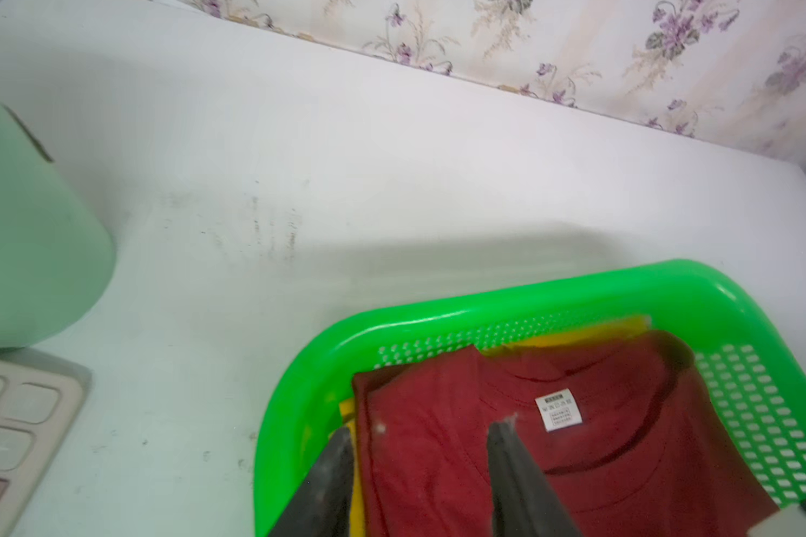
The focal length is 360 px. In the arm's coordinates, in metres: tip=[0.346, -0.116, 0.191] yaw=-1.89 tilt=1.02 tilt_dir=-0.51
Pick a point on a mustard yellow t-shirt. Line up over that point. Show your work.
Mustard yellow t-shirt: at (592, 334)
Going straight down, the gripper lands at: (343, 452)
Error right in the picture ~ 0.185 m
Error up in the picture ~ 0.078 m
Picture right, in the arm's axes = (cos(yaw), sin(yaw)) = (cos(-1.89), sin(-1.89)) = (-0.314, -0.949)
Picture up, in the arm's axes = (-sin(yaw), cos(yaw)) = (0.949, -0.314)
Move = error right * picture right + error up * picture up = 0.185 * (-0.314, -0.949) + 0.078 * (0.949, -0.314) = (0.016, -0.200) m
New position = tip + move = (0.346, -0.116) + (0.016, -0.200) = (0.362, -0.316) m
Distance to move = sqrt(0.016**2 + (-0.200)**2) = 0.201 m
Lined up already (within 0.02 m)? 0.201 >= 0.02, so no
